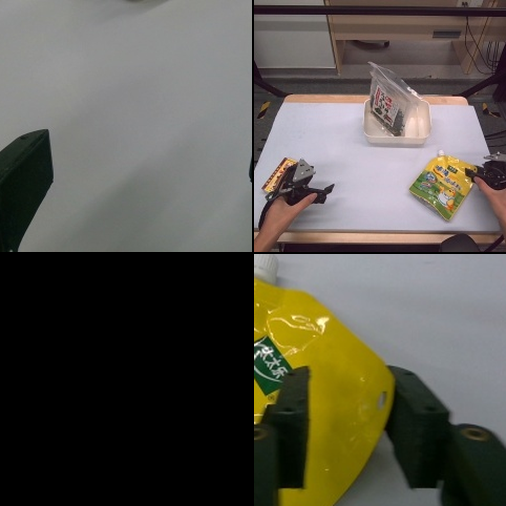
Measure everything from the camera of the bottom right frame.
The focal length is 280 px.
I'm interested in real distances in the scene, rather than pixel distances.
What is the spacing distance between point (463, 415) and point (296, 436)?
0.092 metres

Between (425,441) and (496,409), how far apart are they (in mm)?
78

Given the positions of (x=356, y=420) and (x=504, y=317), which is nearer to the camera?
(x=356, y=420)

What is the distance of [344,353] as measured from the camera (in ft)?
0.433

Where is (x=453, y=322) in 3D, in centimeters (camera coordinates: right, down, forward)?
(3.9, -3.2, 16.4)

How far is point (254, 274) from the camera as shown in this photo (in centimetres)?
14.6

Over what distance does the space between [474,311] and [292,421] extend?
0.435 ft

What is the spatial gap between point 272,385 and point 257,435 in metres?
0.069

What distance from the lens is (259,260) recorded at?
0.148 m

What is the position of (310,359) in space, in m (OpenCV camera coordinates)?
(-0.035, -0.011, 0.136)

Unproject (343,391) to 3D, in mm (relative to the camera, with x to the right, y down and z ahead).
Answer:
(-15, 5, 114)

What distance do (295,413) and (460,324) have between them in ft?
0.394

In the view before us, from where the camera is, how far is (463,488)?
2.64 inches

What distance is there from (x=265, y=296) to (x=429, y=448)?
4.78 inches

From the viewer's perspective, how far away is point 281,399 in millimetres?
76

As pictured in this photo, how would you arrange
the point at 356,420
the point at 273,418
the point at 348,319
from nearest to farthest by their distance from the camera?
the point at 273,418, the point at 356,420, the point at 348,319

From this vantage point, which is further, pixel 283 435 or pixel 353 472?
pixel 353 472

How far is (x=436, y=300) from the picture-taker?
17.0cm

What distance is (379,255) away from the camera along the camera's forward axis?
0.604 ft

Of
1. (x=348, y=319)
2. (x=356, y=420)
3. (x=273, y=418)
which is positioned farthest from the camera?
(x=348, y=319)

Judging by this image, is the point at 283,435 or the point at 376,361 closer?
the point at 283,435

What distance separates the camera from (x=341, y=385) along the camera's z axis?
0.387ft

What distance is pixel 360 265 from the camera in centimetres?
17.9
